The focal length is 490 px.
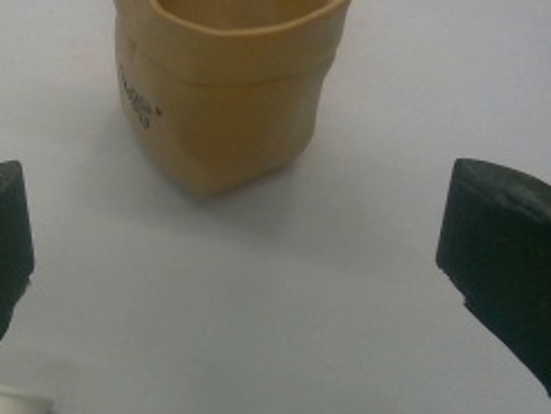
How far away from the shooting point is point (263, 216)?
0.616 feet

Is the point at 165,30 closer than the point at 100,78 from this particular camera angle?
Yes

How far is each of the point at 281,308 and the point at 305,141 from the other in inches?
2.50

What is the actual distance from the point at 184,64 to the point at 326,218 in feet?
0.277

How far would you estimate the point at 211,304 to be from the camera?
0.165 meters

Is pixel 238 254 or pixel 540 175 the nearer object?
pixel 238 254

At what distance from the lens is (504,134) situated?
23.0 cm

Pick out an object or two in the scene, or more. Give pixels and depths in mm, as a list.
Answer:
- tan pouch (231,53): 130 mm

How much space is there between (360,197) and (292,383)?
77 mm

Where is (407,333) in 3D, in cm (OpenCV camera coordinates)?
(4.2, 4.1, 17.1)

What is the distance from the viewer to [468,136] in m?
0.226

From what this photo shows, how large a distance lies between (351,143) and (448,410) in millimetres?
106

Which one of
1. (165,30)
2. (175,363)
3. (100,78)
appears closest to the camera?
(165,30)

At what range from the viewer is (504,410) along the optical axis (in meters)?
0.163

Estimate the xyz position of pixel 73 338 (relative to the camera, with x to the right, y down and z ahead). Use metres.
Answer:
(-0.065, 0.042, 0.151)

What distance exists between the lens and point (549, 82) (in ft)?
0.830

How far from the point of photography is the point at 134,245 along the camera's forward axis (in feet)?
0.565

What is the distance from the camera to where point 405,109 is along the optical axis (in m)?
0.230
